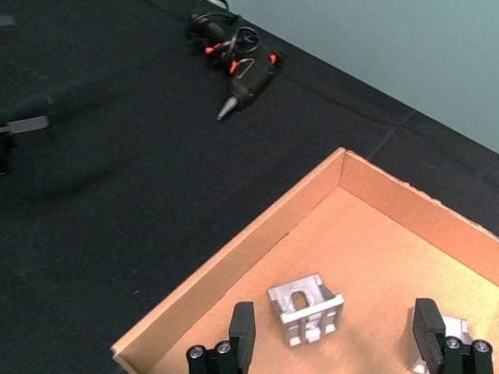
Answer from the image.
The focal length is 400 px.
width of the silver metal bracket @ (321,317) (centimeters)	3.6
